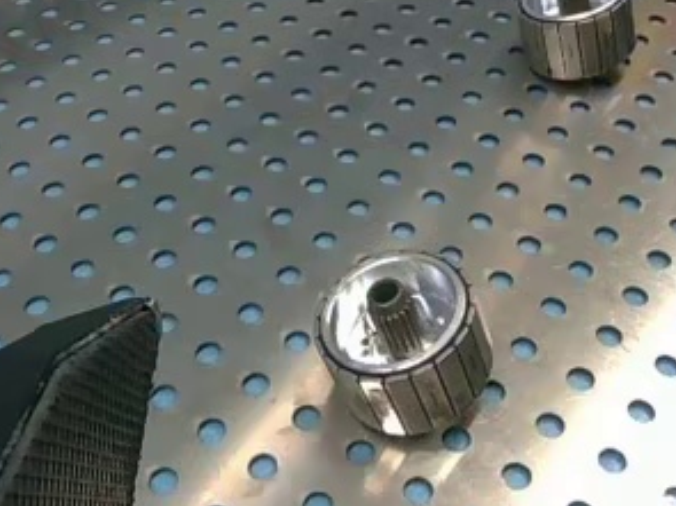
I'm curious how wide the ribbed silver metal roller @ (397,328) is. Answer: Roughly 3.6 cm.
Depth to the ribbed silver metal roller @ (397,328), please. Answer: Roughly 20.7 cm.
